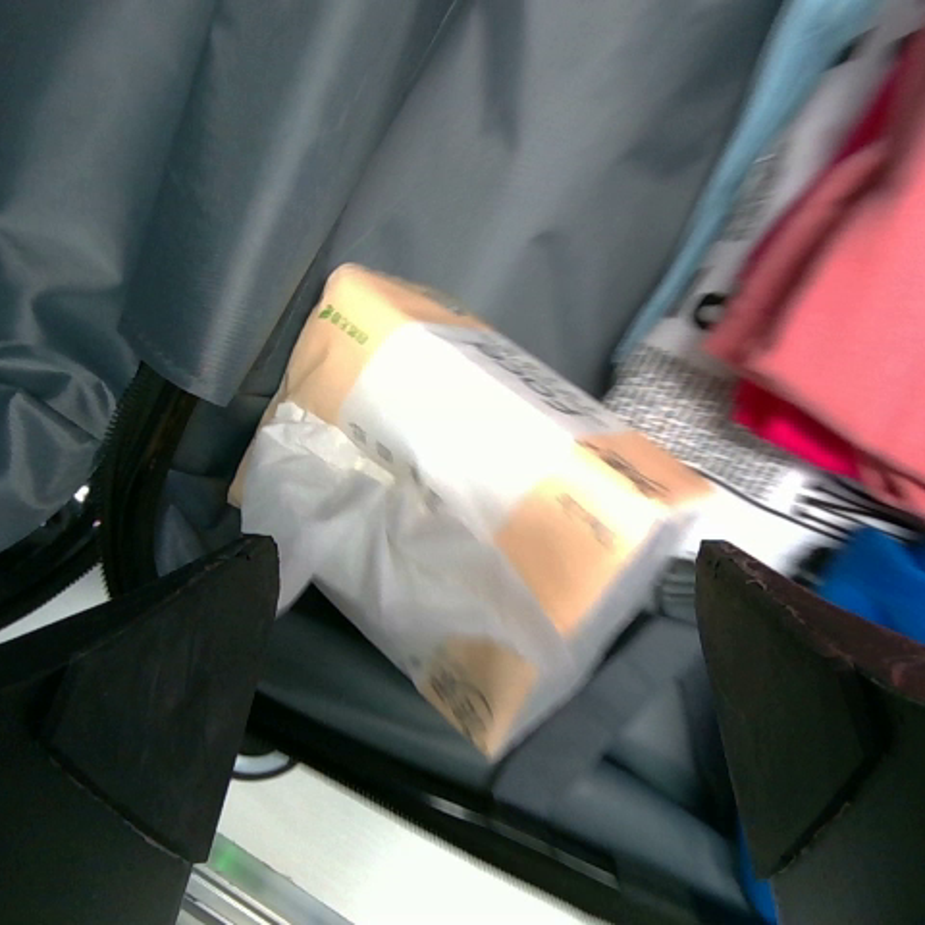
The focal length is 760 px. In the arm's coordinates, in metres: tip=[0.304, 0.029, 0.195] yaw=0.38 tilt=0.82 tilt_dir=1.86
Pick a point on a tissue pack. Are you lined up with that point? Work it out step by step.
Tissue pack: at (469, 559)
Going straight down, the gripper lands at: (470, 510)
Offset right in the picture ≈ -0.001 m
Offset up in the picture ≈ -0.014 m
Picture right, in the arm's axes = (cos(yaw), sin(yaw)) = (cos(0.38), sin(0.38)) = (0.929, 0.371)
Picture up, in the arm's axes = (-sin(yaw), cos(yaw)) = (-0.371, 0.929)
Move = offset right * picture right + offset up * picture up = -0.001 * (0.929, 0.371) + (-0.014) * (-0.371, 0.929) = (0.004, -0.013) m
Target = tip + move = (0.304, 0.029) + (0.004, -0.013) = (0.308, 0.016) m
Distance to move = sqrt(0.004^2 + (-0.013)^2) = 0.014 m
Lined up (within 0.02 m)? 0.014 < 0.02, so yes
